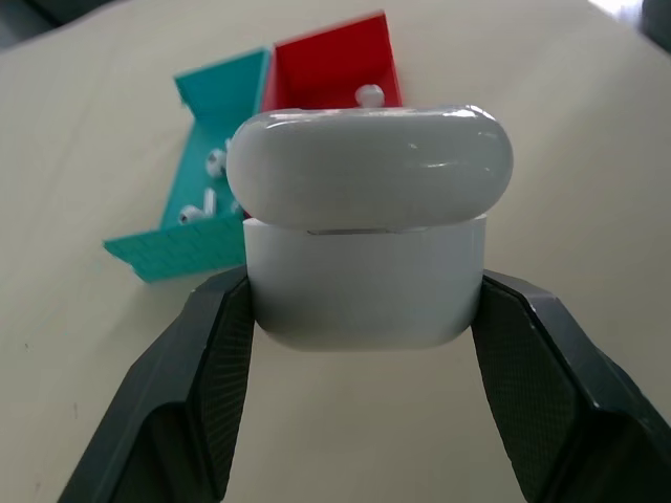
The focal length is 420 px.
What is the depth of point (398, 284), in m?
0.082
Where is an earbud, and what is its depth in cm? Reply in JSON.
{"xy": [369, 94], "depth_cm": 27.7}
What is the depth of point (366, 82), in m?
0.305
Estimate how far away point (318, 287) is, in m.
0.083
